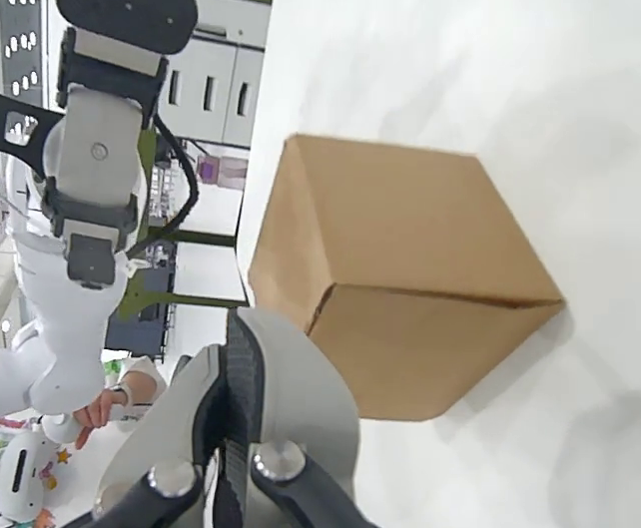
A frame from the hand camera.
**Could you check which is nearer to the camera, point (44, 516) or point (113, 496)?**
point (113, 496)

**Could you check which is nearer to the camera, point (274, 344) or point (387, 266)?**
point (274, 344)

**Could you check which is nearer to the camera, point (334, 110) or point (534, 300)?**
point (534, 300)

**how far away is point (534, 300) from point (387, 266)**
2.0 inches

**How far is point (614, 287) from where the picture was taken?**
5.7 inches

